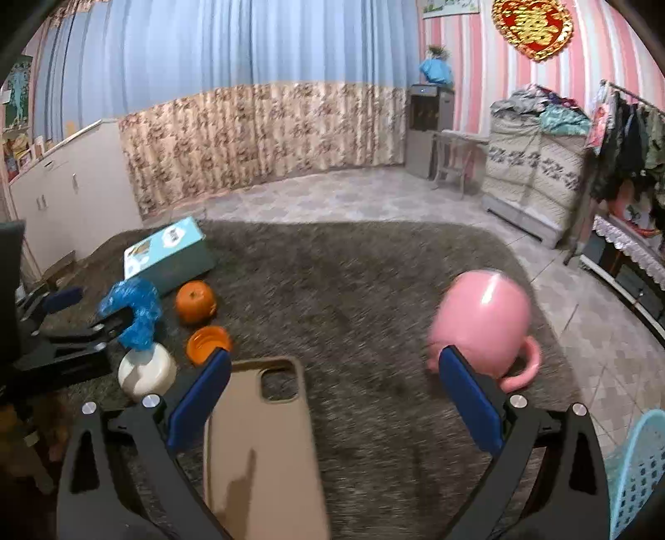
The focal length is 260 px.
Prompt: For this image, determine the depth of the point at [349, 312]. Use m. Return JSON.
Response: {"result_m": 0.24}

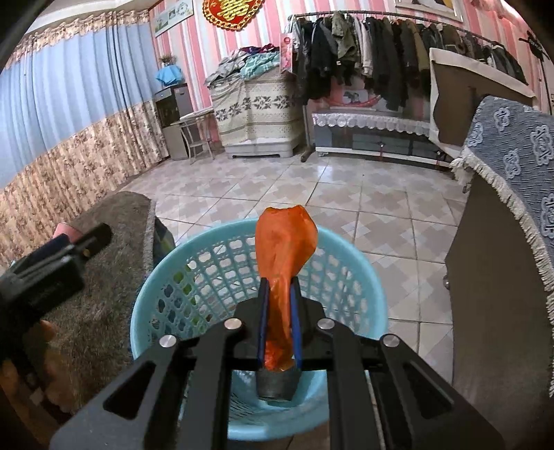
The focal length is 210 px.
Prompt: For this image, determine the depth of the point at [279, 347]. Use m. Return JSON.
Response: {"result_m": 0.10}

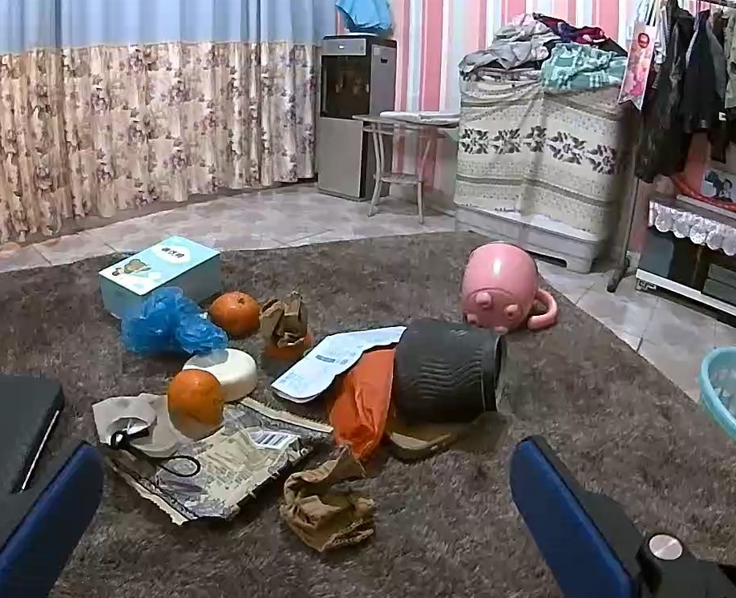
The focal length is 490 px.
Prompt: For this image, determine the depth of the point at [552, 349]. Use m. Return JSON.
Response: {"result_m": 0.45}

